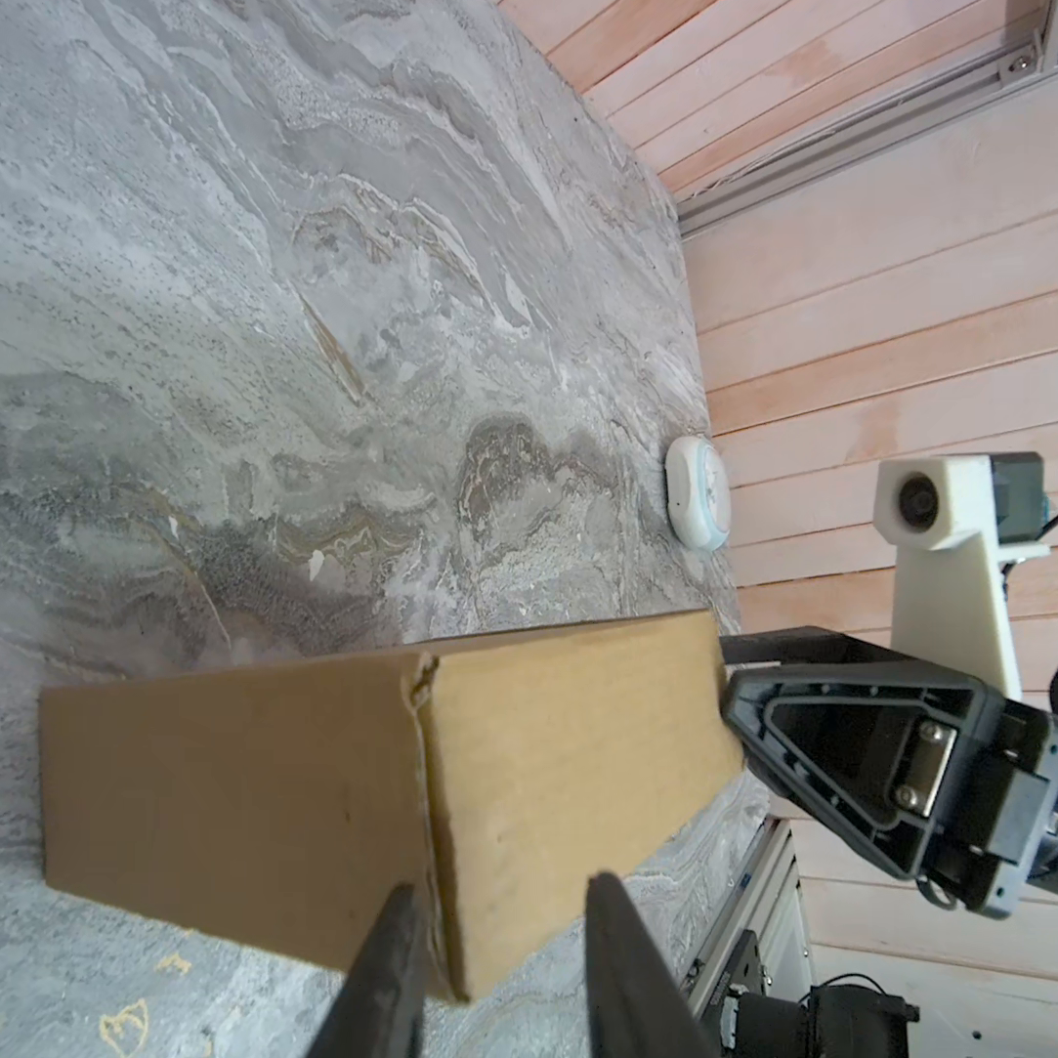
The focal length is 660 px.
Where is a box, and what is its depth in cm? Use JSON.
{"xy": [487, 767], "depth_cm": 11.5}
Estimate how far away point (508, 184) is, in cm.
46.6
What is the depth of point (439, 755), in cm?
10.6
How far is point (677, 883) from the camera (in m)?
0.531
